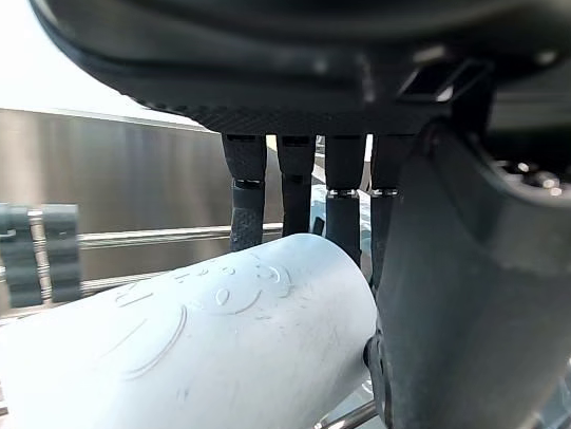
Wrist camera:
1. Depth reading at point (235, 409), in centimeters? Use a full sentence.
The depth of point (235, 409) is 7.1 centimetres.
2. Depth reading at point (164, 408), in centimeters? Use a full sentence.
The depth of point (164, 408) is 6.5 centimetres.
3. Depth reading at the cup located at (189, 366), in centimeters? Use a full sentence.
The depth of the cup located at (189, 366) is 7.0 centimetres.
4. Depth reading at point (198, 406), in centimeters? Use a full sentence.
The depth of point (198, 406) is 6.7 centimetres.
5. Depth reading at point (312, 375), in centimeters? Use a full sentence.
The depth of point (312, 375) is 8.3 centimetres.
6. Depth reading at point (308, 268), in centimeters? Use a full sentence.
The depth of point (308, 268) is 10.3 centimetres.
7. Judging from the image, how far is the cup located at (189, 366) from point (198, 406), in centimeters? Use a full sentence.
From the cup located at (189, 366) to point (198, 406) it is 0.8 centimetres.
